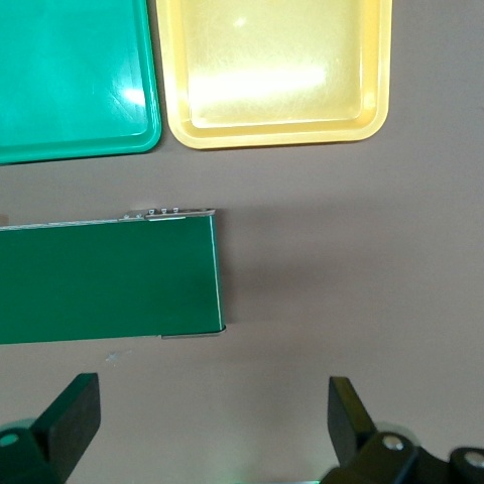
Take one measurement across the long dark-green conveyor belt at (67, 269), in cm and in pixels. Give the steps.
Real size ≈ 15.1 cm
Edges: (65, 223), (71, 340)
Size in the image = √((71 - 65)² + (340 - 223)²) = 117 px
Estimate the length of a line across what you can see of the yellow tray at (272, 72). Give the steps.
Real size ≈ 26.6 cm
Edges: (163, 75), (389, 75)
Size in the image = 389 - 163 = 226 px
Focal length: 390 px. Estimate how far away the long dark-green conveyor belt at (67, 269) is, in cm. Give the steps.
Distance = focal length · real size / size in the image = 390 · 15.1 / 117 = 50.3 cm
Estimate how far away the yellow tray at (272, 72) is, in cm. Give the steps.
Distance = focal length · real size / size in the image = 390 · 26.6 / 226 = 45.9 cm
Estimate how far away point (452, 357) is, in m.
0.579
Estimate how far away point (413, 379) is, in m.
0.589
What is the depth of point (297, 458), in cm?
63.1
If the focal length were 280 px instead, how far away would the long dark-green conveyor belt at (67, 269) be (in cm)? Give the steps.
Distance = focal length · real size / size in the image = 280 · 15.1 / 117 = 36.1 cm
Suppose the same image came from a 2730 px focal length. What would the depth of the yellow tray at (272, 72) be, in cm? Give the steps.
Distance = focal length · real size / size in the image = 2730 · 26.6 / 226 = 321.3 cm
